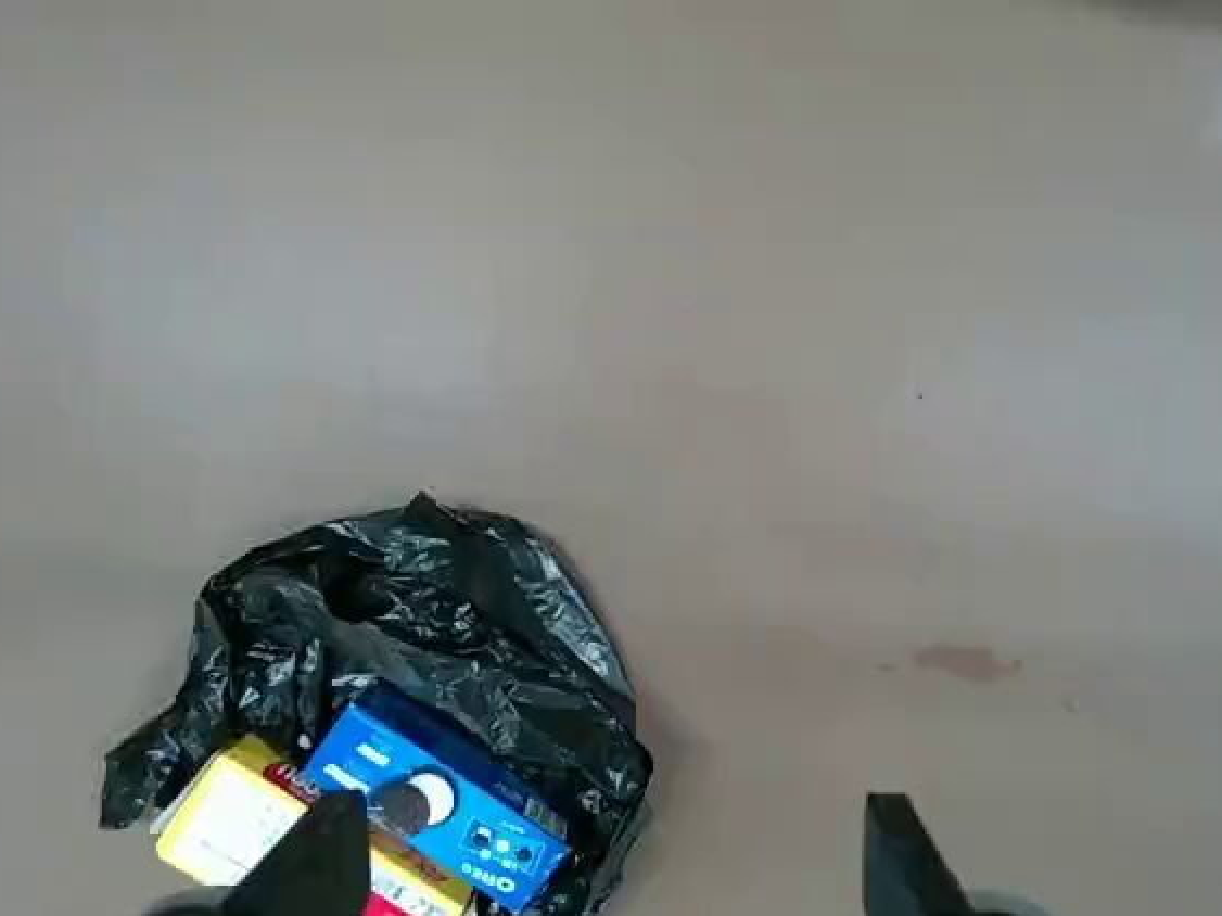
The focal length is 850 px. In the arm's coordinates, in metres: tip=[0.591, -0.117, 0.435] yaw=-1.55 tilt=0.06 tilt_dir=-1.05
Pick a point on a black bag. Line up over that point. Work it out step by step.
Black bag: at (465, 621)
Spot straight below the gripper: (633, 543)
Offset right in the image ~ -0.101 m
Offset up in the image ~ -0.037 m
Image right, in the arm's axes = (cos(yaw), sin(yaw)) = (cos(-1.55), sin(-1.55)) = (0.021, -1.000)
Image up, in the arm's axes = (-sin(yaw), cos(yaw)) = (1.000, 0.021)
Move = offset right * image right + offset up * image up = -0.101 * (0.021, -1.000) + (-0.037) * (1.000, 0.021) = (-0.039, 0.100) m
Goal = tip + move = (0.591, -0.117) + (-0.039, 0.100) = (0.552, -0.017) m
Distance to move = sqrt((-0.039)**2 + 0.100**2) = 0.107 m
Lined up to begin with (within 0.02 m)? 0.107 >= 0.02, so no
